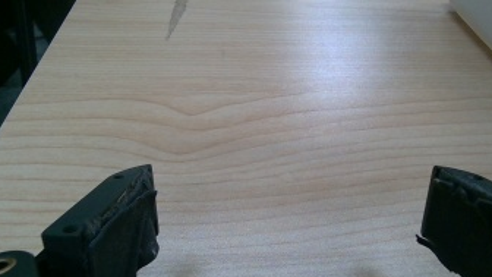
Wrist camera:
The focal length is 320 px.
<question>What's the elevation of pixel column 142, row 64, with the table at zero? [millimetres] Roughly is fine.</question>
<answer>0 millimeters</answer>
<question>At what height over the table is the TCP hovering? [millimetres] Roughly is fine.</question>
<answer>22 millimeters</answer>
